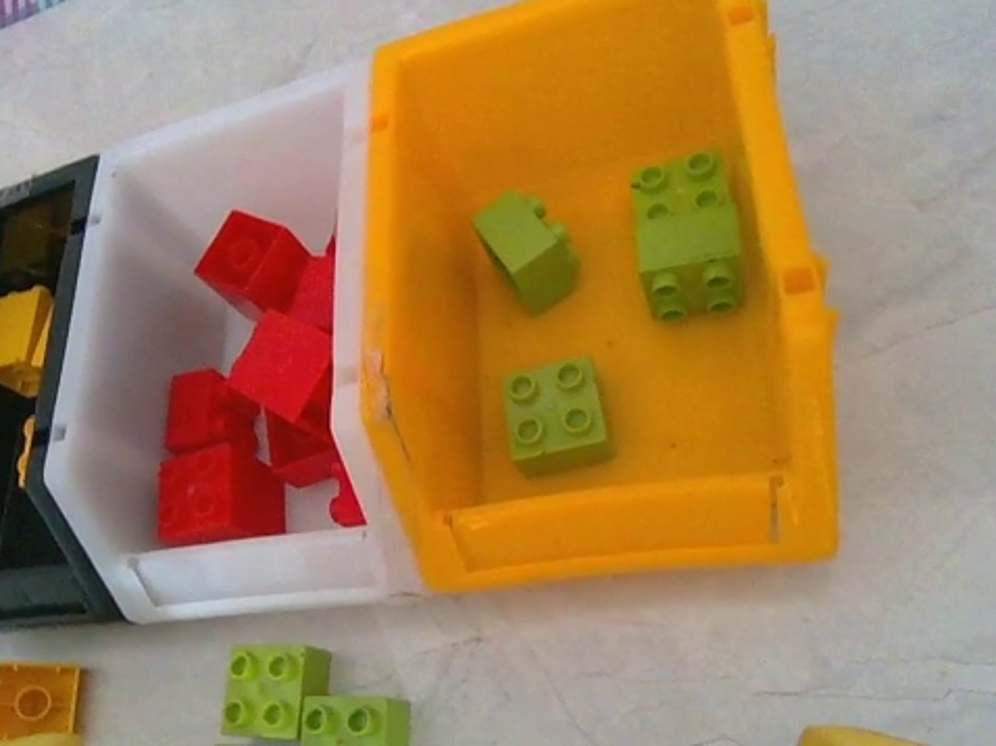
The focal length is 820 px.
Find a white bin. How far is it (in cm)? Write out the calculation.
Location: (280, 155)
Edge pixels: (190, 120), (241, 611)
Span in pixels = sqrt((241 - 190)^2 + (611 - 120)^2) = 494 px
Physical span ≈ 18.4 cm
Depth = focal length * physical span / span in pixels = 820 * 18.4 / 494 = 30.5 cm
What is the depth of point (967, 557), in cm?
23.2
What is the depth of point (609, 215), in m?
0.309
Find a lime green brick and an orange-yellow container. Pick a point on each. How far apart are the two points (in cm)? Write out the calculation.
Lime green brick: at (271, 680), depth ≈ 28.5 cm
Orange-yellow container: at (549, 96), depth ≈ 28.2 cm
Offset in the image plane ≈ 22.4 cm
Depth offset = 28.5 - 28.2 = 0.3 cm
Straight-line distance = sqrt(offset in the image plane^2 + depth offset^2) = sqrt(22.4^2 + 0.3^2) = 22.4 cm
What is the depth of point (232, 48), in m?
0.442
